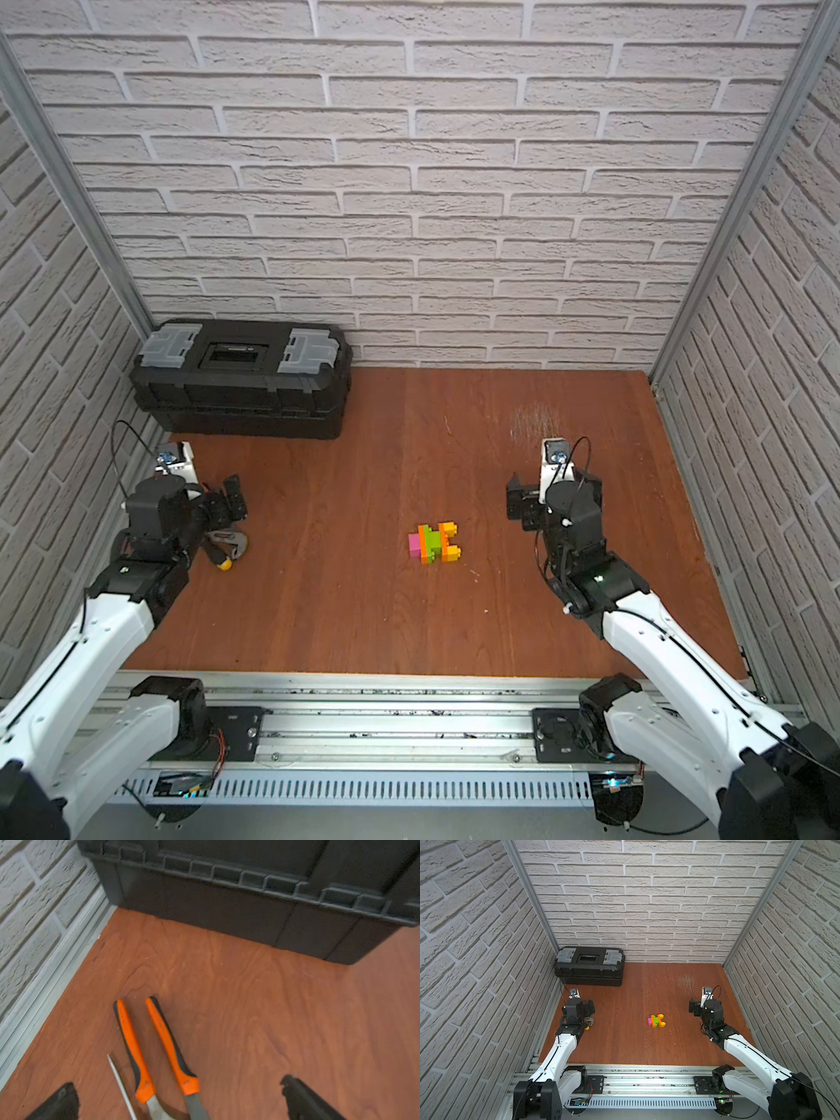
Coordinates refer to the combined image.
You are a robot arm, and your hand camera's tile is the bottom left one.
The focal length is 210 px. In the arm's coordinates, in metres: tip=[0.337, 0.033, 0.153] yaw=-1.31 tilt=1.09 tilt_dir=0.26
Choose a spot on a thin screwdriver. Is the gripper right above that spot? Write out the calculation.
Thin screwdriver: pixel (124, 1089)
Spot straight below the gripper: (183, 1111)
Error right in the image ≈ -0.064 m
Error up in the image ≈ 0.018 m
Image right, in the arm's axes = (cos(yaw), sin(yaw)) = (cos(-1.31), sin(-1.31)) = (0.258, -0.966)
Image up, in the arm's axes = (-sin(yaw), cos(yaw)) = (0.966, 0.258)
Move = error right × image right + error up × image up = -0.064 × (0.258, -0.966) + 0.018 × (0.966, 0.258) = (0.001, 0.066) m
Target = tip + move = (0.337, 0.033) + (0.001, 0.066) = (0.338, 0.099) m
Length of the move = √(0.001² + 0.066²) = 0.066 m
Lined up (within 0.02 m)? 0.066 ≥ 0.02, so no
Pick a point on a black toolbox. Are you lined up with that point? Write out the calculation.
Black toolbox: pixel (263, 867)
Spot straight below the gripper: (183, 1111)
Error right in the image ≈ 0.085 m
Error up in the image ≈ 0.199 m
Image right, in the arm's axes = (cos(yaw), sin(yaw)) = (cos(-1.31), sin(-1.31)) = (0.258, -0.966)
Image up, in the arm's axes = (-sin(yaw), cos(yaw)) = (0.966, 0.258)
Move = error right × image right + error up × image up = 0.085 × (0.258, -0.966) + 0.199 × (0.966, 0.258) = (0.214, -0.031) m
Target = tip + move = (0.337, 0.033) + (0.214, -0.031) = (0.551, 0.002) m
Length of the move = √(0.214² + (-0.031)²) = 0.216 m
Lined up (within 0.02 m)? 0.216 ≥ 0.02, so no
